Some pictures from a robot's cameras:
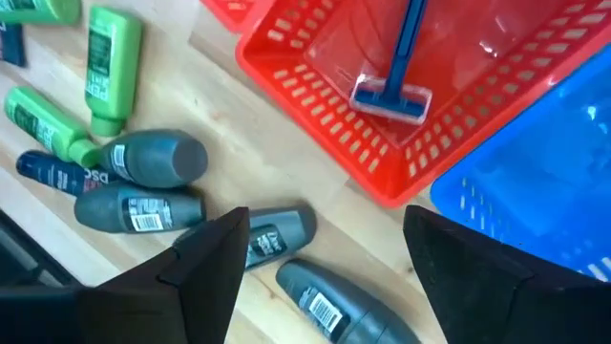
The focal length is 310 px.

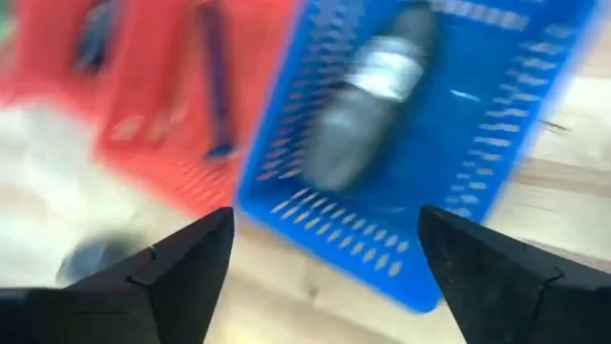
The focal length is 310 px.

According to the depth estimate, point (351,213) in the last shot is 19.2cm from the camera.
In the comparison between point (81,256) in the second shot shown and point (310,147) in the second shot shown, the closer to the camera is point (310,147) in the second shot shown.
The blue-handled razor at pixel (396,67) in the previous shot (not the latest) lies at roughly 16.7cm from the camera.
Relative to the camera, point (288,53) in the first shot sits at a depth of 18.4cm.
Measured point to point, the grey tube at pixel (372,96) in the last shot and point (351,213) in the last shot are 7.2cm apart.
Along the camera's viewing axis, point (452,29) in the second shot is 17.4cm out.
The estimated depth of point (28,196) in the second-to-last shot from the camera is 35.1cm.
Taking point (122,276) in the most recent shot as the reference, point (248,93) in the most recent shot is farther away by 16.5cm.
